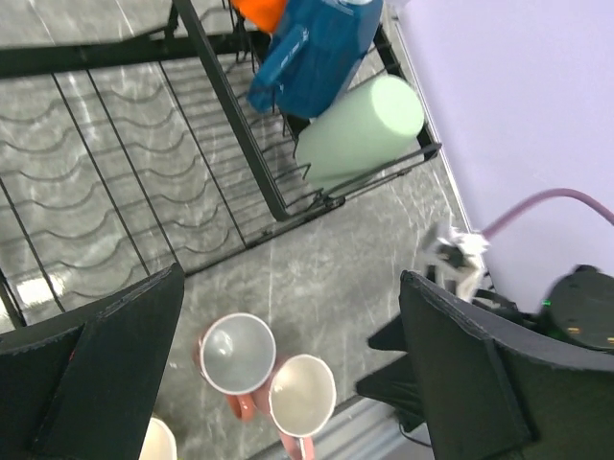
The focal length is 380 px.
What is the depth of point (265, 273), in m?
0.530
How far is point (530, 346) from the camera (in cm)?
7.8
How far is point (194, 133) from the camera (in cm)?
51.8
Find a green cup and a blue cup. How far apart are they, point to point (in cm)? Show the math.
Green cup: pixel (360, 129), depth ≈ 28.6 cm
Blue cup: pixel (317, 53), depth ≈ 28.8 cm
Gap in the image plane ≈ 6.8 cm
Depth gap = 28.8 - 28.6 = 0.2 cm
Straight-line distance = √(gap in the image plane² + depth gap²) = √(6.8² + 0.2²) = 6.8 cm
